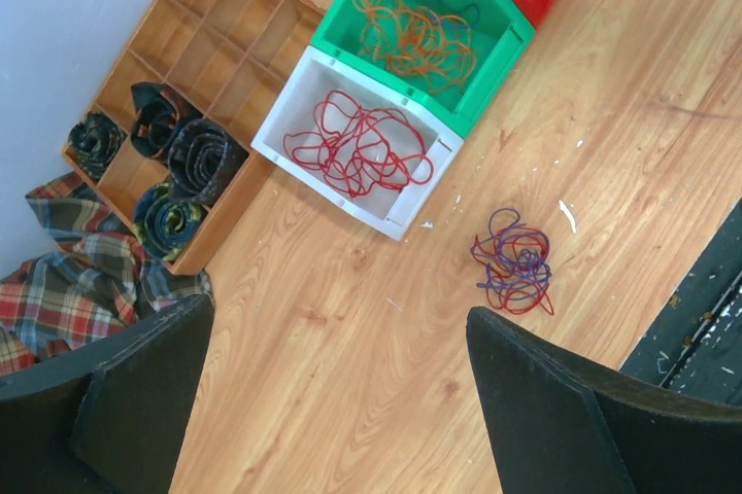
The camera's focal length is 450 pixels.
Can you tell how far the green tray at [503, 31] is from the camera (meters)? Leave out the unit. 0.44
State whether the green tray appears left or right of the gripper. right
